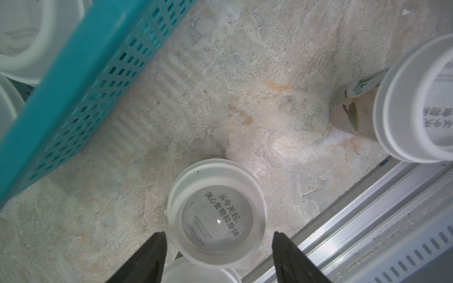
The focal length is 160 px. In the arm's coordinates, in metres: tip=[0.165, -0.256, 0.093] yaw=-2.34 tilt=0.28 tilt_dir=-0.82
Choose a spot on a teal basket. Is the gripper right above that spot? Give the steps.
Teal basket: pixel (121, 32)
Where the gripper would land: (219, 181)
Offset right in the image ≈ -0.045 m
Offset up in the image ≈ 0.103 m
Image right, in the arm's axes = (cos(yaw), sin(yaw)) = (cos(-2.34), sin(-2.34)) = (-0.696, -0.718)
Image up, in the arm's axes = (-sin(yaw), cos(yaw)) = (0.718, -0.696)
Move = offset right × image right + offset up × image up = -0.045 × (-0.696, -0.718) + 0.103 × (0.718, -0.696) = (0.105, -0.039) m
New position = tip + move = (0.165, -0.256) + (0.105, -0.039) = (0.270, -0.295) m
Length of the move = √(0.105² + (-0.039)²) = 0.112 m
Lined up (within 0.02 m)? 0.112 ≥ 0.02, so no
